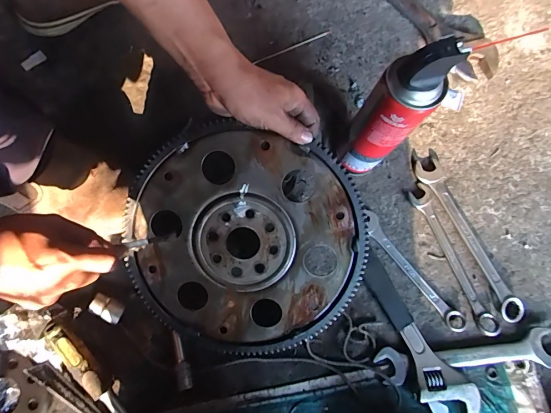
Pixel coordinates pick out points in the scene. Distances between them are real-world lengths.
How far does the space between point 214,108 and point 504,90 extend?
51.0cm

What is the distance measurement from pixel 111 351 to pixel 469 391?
1.508ft

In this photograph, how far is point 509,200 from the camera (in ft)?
1.853

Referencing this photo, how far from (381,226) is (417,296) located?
107mm

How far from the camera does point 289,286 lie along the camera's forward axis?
452 millimetres

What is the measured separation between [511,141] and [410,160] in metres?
0.170

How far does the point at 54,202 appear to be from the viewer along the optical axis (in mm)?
426

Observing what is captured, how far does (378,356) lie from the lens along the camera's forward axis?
484 millimetres

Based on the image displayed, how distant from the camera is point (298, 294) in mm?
454

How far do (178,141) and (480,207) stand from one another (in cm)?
45.2

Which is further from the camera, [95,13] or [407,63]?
[95,13]

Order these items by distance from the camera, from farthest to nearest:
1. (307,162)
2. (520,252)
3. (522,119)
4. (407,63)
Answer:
(522,119), (520,252), (307,162), (407,63)

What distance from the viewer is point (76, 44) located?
0.532 m

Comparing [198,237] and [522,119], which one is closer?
[198,237]

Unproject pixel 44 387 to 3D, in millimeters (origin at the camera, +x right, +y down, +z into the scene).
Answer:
(-276, 216, 404)

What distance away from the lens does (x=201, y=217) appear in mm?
431

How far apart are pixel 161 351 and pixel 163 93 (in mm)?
389

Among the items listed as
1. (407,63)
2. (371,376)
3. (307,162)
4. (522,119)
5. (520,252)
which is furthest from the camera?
(522,119)

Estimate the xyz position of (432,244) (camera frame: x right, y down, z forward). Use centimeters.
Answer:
(22.6, 5.5, 53.4)

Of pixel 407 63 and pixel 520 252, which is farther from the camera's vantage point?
pixel 520 252

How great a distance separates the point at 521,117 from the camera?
601 millimetres

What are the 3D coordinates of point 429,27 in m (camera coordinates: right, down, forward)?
(0.254, -0.298, 0.614)

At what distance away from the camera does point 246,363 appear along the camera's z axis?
467mm
